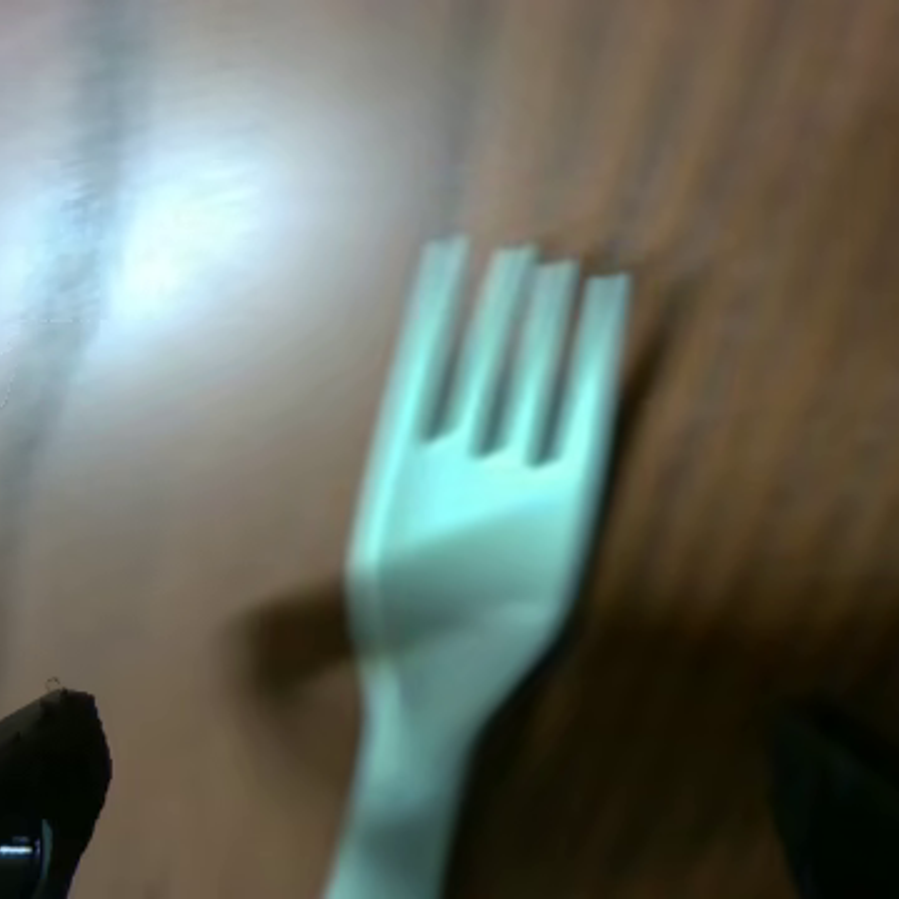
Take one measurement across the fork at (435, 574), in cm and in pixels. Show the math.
Actual size ~ 2.8 cm
Endpoints: (350, 556), (573, 604)
Apparent size = sqrt((573 - 350)**2 + (604 - 556)**2) = 228 px
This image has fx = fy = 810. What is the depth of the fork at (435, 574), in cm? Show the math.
Depth = focal length * actual size / apparent size = 810 * 2.8 / 228 = 9.9 cm
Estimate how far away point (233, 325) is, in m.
0.10
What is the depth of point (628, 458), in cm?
9.3
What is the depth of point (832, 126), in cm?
8.0
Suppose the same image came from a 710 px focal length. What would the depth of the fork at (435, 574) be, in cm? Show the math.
Depth = focal length * actual size / apparent size = 710 * 2.8 / 228 = 8.7 cm
